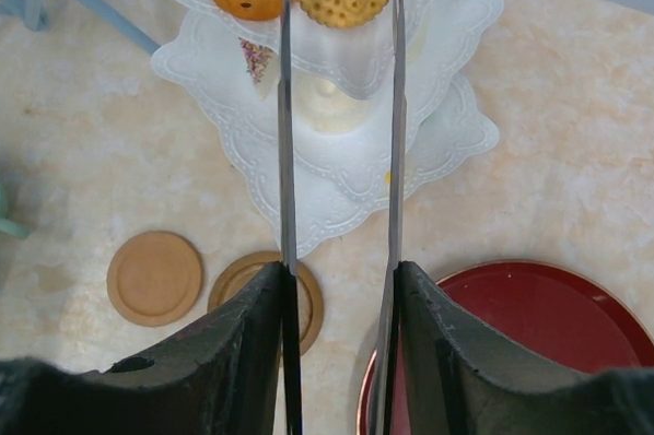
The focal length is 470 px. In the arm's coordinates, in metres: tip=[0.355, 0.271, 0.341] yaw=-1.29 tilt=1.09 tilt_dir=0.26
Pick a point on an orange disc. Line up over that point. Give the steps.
Orange disc: at (156, 269)
Going straight down, the gripper lands at: (333, 297)
Gap right in the picture ~ -0.169 m
Gap up in the picture ~ 0.025 m
Picture right, in the arm's axes = (cos(yaw), sin(yaw)) = (cos(-1.29), sin(-1.29)) = (0.277, -0.961)
Picture up, in the arm's axes = (-sin(yaw), cos(yaw)) = (0.961, 0.277)
Move = gap right * picture right + gap up * picture up = -0.169 * (0.277, -0.961) + 0.025 * (0.961, 0.277) = (-0.023, 0.169) m
Target = tip + move = (0.355, 0.271) + (-0.023, 0.169) = (0.332, 0.440) m
Length of the move = sqrt((-0.023)**2 + 0.169**2) = 0.171 m
Lined up to begin with (within 0.02 m)? 0.171 >= 0.02, so no
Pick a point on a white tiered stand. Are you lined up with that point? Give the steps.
White tiered stand: at (343, 58)
Going straight down, the gripper lands at: (333, 297)
Gap right in the picture ~ 0.001 m
Gap up in the picture ~ 0.104 m
Picture right, in the arm's axes = (cos(yaw), sin(yaw)) = (cos(-1.29), sin(-1.29)) = (0.277, -0.961)
Picture up, in the arm's axes = (-sin(yaw), cos(yaw)) = (0.961, 0.277)
Move = gap right * picture right + gap up * picture up = 0.001 * (0.277, -0.961) + 0.104 * (0.961, 0.277) = (0.100, 0.028) m
Target = tip + move = (0.355, 0.271) + (0.100, 0.028) = (0.455, 0.299) m
Length of the move = sqrt(0.100**2 + 0.028**2) = 0.104 m
Lined up (within 0.02 m)? 0.104 >= 0.02, so no
